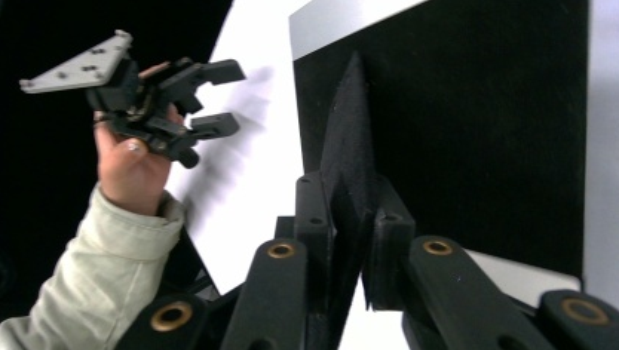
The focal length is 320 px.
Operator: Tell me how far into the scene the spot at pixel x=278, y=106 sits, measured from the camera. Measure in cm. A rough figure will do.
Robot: approximately 32 cm
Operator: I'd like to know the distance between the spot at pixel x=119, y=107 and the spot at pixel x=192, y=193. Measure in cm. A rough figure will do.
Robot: approximately 16 cm
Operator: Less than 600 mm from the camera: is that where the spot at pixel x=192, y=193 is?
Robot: yes
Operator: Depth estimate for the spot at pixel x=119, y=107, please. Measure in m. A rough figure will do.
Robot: approximately 0.30 m
